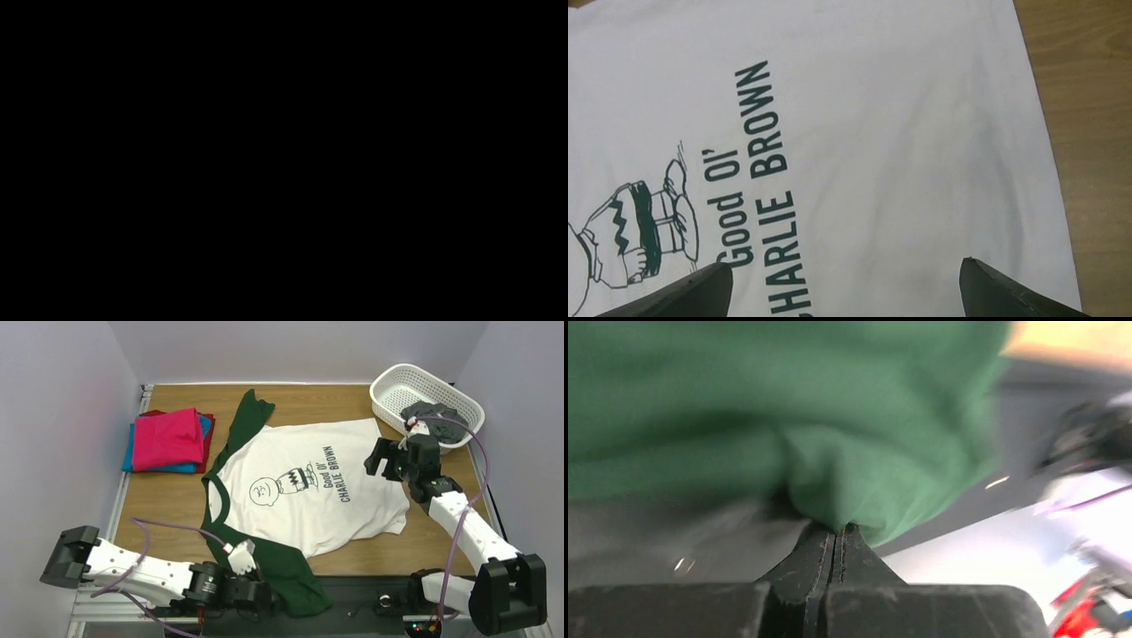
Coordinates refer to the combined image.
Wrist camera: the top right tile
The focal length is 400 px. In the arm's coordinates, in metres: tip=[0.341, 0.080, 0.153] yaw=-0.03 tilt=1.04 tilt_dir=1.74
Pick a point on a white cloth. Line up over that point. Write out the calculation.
White cloth: at (867, 124)
Where the gripper would land: (911, 270)
Offset right in the image ≈ -0.027 m
Offset up in the image ≈ 0.102 m
Image right, in the arm's axes = (cos(yaw), sin(yaw)) = (cos(-0.03), sin(-0.03)) = (1.000, -0.030)
Image up, in the arm's axes = (-sin(yaw), cos(yaw)) = (0.030, 1.000)
Move = offset right × image right + offset up × image up = -0.027 × (1.000, -0.030) + 0.102 × (0.030, 1.000) = (-0.024, 0.103) m
Target = tip + move = (0.341, 0.080) + (-0.024, 0.103) = (0.317, 0.183) m
Distance to move = √((-0.024)² + 0.103²) = 0.106 m
Lined up to begin with (within 0.02 m)? 0.106 ≥ 0.02, so no
